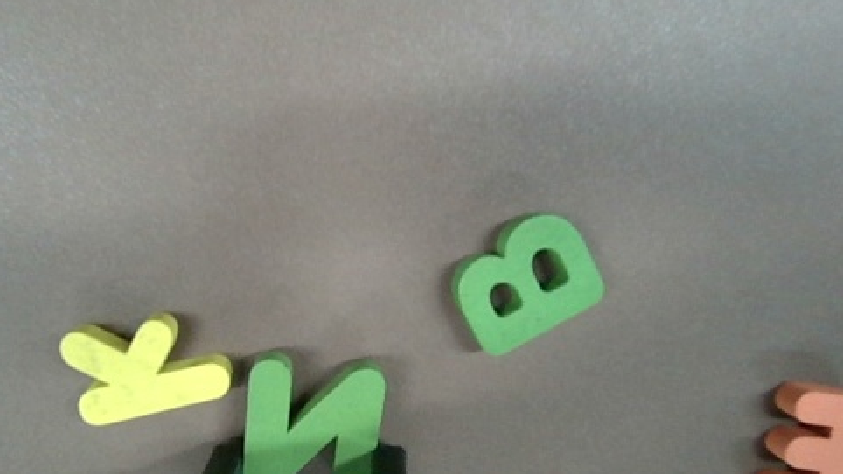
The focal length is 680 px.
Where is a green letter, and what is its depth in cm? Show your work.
Position in the image: (345, 411)
Opposite edges: (245, 421), (378, 431)
Apparent size = sqrt((378 - 245)^2 + (431 - 421)^2) = 133 px
Actual size: about 2.9 cm
Depth = focal length * actual size / apparent size = 680 * 2.9 / 133 = 14.8 cm
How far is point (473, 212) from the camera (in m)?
0.155
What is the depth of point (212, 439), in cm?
15.9
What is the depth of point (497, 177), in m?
0.154
